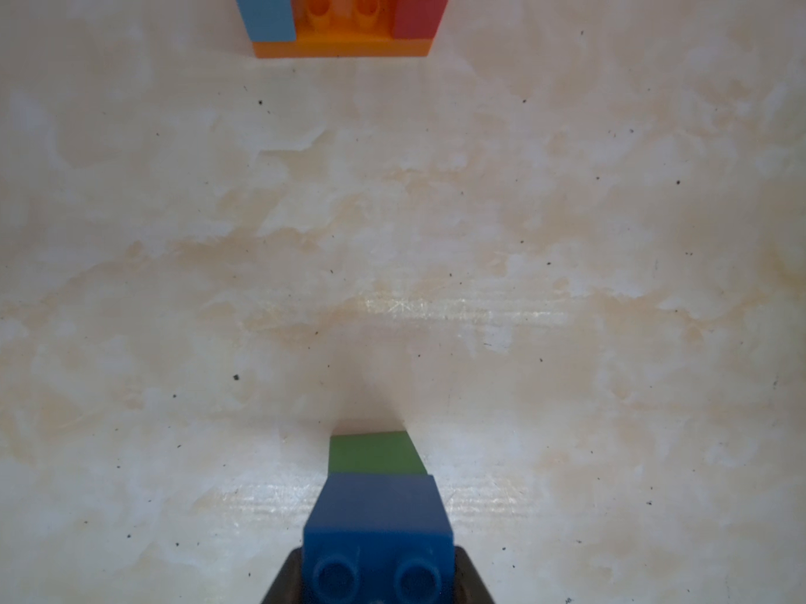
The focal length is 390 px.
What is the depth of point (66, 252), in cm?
14.2
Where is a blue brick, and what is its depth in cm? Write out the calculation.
Position in the image: (377, 536)
Edges: (303, 582), (453, 585)
Apparent size = sqrt((453 - 303)**2 + (585 - 582)**2) = 150 px
Physical size ~ 3.0 cm
Distance = focal length * physical size / apparent size = 390 * 3.0 / 150 = 7.8 cm
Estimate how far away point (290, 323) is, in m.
0.152
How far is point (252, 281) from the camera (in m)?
0.149
